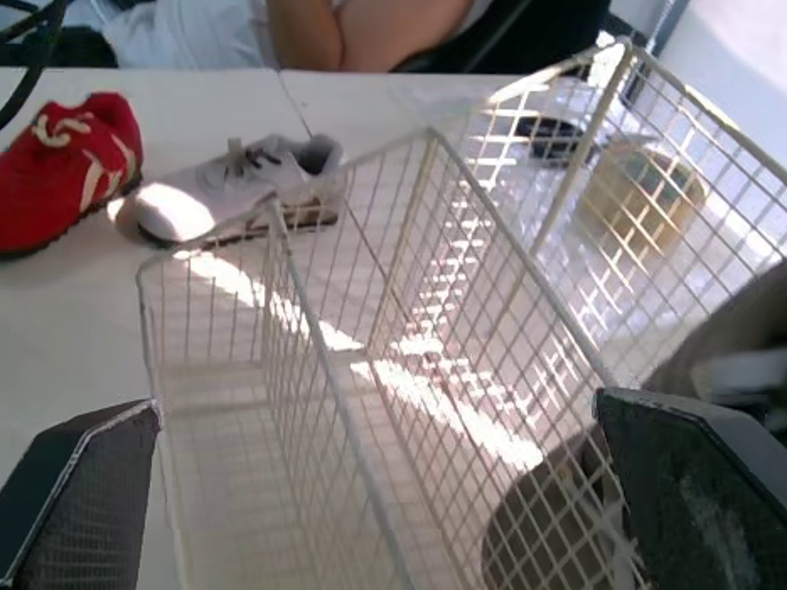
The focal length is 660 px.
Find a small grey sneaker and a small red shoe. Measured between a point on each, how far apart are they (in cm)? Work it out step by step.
Small grey sneaker: at (182, 208), depth ≈ 46.6 cm
Small red shoe: at (76, 159), depth ≈ 45.9 cm
Difference in the image plane ≈ 8.1 cm
Depth difference = 46.6 - 45.9 = 0.7 cm
Straight-line distance = sqrt(difference in the image plane^2 + depth difference^2) = sqrt(8.1^2 + 0.7^2) = 8.1 cm
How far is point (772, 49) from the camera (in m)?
0.84
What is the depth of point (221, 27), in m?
0.97
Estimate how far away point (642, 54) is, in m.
0.28
